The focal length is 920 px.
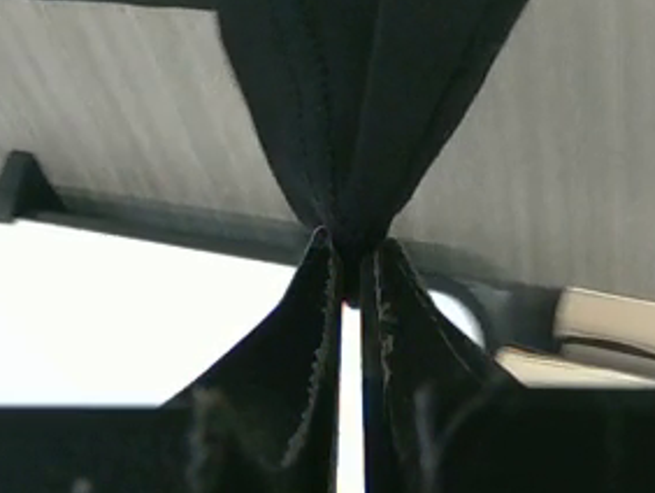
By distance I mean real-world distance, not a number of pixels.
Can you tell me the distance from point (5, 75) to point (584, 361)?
0.763 feet

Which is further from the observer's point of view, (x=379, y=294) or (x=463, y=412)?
(x=379, y=294)

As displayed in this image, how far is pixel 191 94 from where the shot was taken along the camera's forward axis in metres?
0.31

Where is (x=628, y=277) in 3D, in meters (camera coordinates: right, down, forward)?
(0.099, 0.010, 0.299)

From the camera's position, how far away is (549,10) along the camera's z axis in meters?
0.23

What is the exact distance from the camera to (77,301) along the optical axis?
1.179 feet

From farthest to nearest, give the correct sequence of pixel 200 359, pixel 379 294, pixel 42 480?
pixel 200 359
pixel 379 294
pixel 42 480

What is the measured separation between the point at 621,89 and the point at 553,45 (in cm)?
2.3

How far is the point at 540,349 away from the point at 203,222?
14.4 cm

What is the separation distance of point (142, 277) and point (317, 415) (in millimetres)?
282

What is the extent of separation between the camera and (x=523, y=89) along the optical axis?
0.26 metres

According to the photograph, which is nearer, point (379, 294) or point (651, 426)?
point (651, 426)

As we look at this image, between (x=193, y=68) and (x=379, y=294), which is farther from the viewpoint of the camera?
(x=193, y=68)

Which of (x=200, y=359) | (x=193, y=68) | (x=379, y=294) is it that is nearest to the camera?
(x=379, y=294)

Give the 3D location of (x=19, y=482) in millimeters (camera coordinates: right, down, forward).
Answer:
(-11, 8, 34)

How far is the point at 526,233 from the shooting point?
0.990 ft

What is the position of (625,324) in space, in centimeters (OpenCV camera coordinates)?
(9.9, 2.6, 30.3)

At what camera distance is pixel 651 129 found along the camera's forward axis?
0.813 feet

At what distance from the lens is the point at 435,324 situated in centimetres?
10.4

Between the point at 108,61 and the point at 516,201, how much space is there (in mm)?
148

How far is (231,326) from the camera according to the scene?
333 millimetres

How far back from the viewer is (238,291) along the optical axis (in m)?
0.34

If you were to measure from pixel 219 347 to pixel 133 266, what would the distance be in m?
0.05
